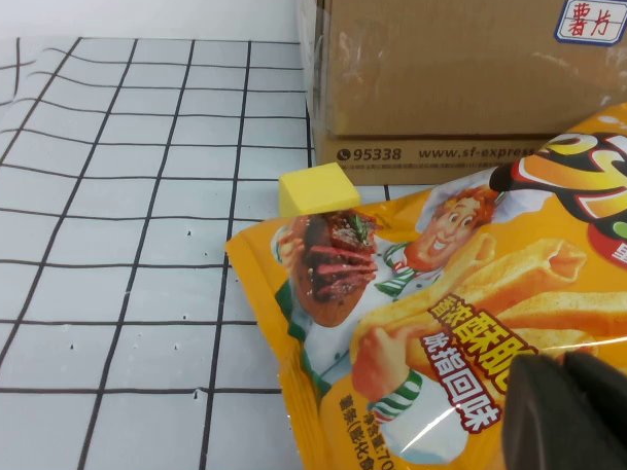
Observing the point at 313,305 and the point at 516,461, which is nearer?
the point at 516,461

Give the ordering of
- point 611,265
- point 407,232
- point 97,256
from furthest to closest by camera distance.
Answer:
point 97,256
point 407,232
point 611,265

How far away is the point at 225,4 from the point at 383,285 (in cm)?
39.0

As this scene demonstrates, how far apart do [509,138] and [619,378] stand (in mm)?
307

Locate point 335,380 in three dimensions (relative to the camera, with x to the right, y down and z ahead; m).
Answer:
(0.008, 0.056, 0.237)

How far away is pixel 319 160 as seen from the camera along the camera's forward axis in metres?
0.396

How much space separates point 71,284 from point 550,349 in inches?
9.60

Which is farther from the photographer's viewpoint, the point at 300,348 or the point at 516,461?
the point at 300,348

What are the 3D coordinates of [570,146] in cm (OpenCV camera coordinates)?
(11.4, -3.9, 27.9)

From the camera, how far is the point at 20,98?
470 mm

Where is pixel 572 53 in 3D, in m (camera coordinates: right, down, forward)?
(0.143, -0.100, 0.347)

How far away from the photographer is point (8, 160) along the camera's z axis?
1.349 feet

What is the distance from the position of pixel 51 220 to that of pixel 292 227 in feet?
0.527

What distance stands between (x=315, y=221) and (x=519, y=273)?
4.30 inches

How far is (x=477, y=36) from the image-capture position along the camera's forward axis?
335 mm

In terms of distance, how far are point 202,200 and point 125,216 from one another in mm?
48

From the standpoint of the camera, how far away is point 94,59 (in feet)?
1.759

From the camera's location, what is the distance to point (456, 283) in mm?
235

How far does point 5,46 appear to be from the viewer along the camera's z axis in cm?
55.0

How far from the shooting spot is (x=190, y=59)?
1.787 feet

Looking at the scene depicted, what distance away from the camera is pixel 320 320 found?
0.828 ft

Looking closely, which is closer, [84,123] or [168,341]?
[168,341]

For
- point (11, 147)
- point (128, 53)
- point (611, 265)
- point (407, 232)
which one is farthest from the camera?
point (128, 53)
